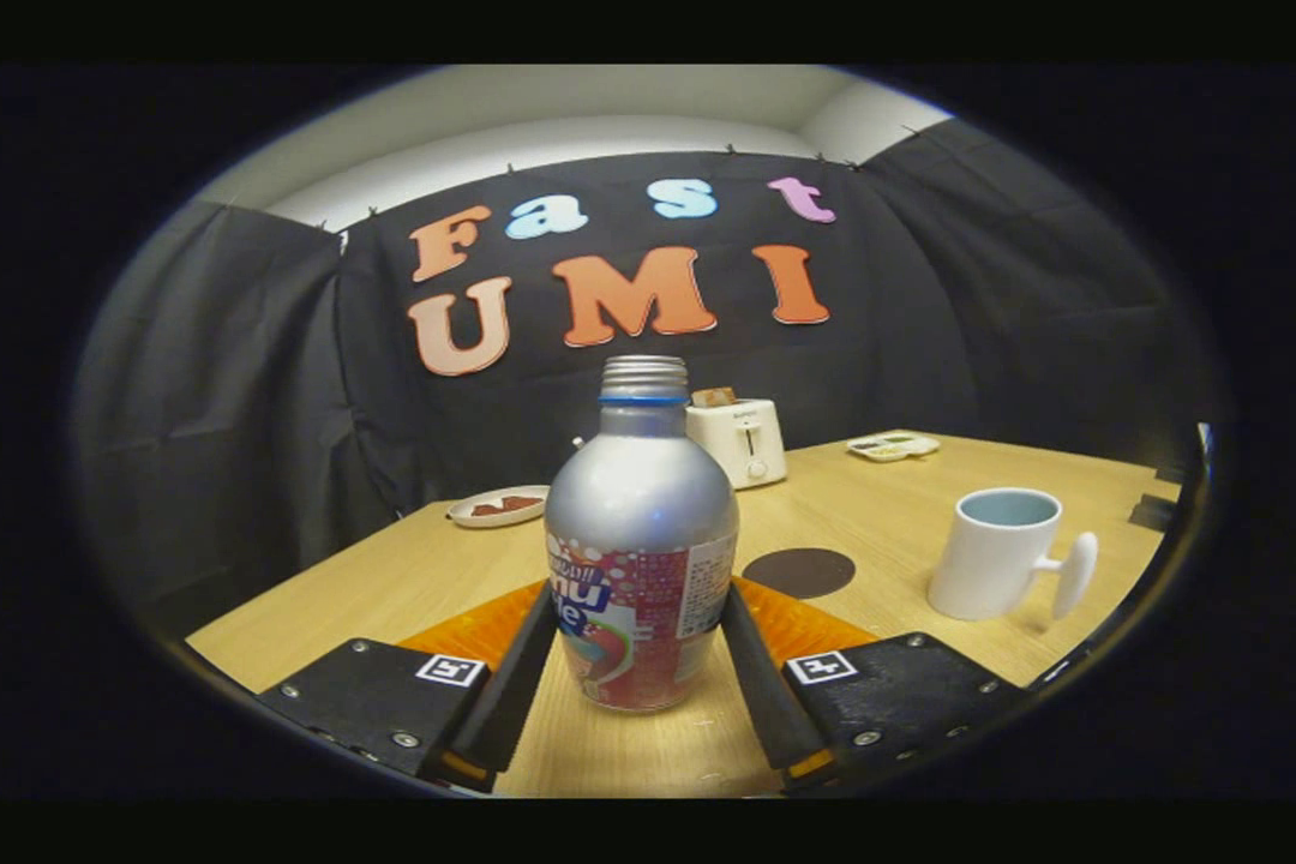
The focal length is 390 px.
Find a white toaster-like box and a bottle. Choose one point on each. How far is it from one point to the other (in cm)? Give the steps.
White toaster-like box: at (737, 430), depth ≈ 49.3 cm
Bottle: at (641, 517), depth ≈ 10.1 cm
Offset across the image ≈ 14.8 cm
Depth offset = 49.3 − 10.1 = 39.2 cm
Straight-line distance = √(offset across the image² + depth offset²) = √(14.8² + 39.2²) = 41.9 cm
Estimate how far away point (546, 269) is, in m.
0.720
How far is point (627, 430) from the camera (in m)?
0.113
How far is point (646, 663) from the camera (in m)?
0.112
